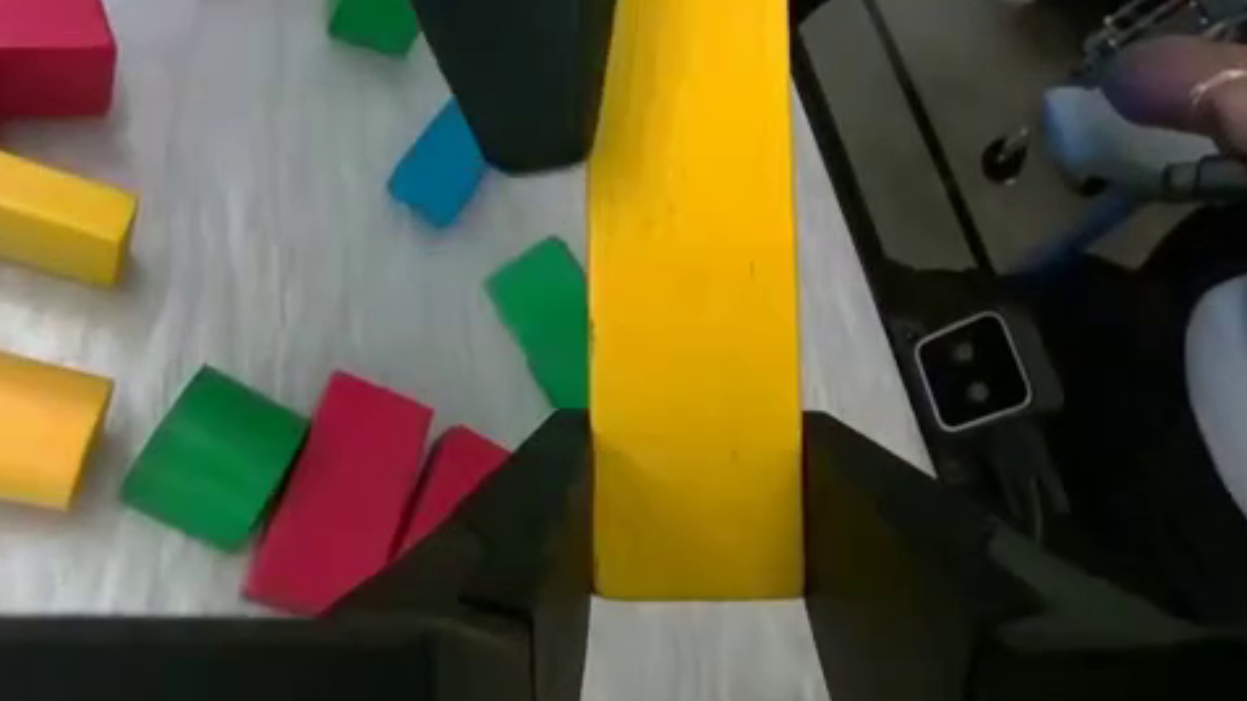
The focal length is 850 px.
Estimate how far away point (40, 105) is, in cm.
22.6
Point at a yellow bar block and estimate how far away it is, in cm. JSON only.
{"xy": [694, 215], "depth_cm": 9.9}
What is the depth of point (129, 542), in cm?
19.9
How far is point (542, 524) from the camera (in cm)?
7.3
